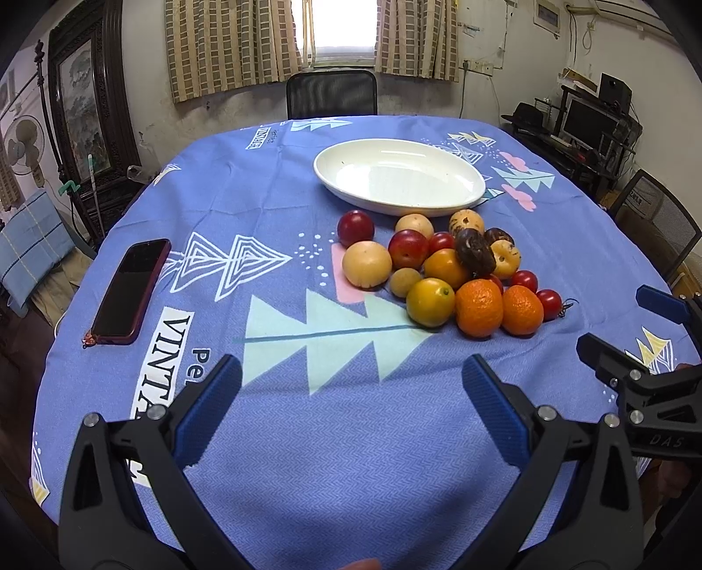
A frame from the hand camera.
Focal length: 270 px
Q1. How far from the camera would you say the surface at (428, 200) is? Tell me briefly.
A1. About 35.0cm from the camera.

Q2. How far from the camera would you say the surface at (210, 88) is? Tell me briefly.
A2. About 97.6cm from the camera.

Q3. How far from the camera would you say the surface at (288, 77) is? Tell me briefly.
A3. About 105.2cm from the camera.

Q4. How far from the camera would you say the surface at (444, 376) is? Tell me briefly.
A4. About 18.1cm from the camera.

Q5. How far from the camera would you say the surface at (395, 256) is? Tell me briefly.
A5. About 25.1cm from the camera.

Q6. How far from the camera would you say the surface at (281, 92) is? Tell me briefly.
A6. About 115.2cm from the camera.

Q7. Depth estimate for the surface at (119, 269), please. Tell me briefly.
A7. About 25.7cm from the camera.

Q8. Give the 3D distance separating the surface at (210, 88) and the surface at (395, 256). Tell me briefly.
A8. About 141.1cm apart.

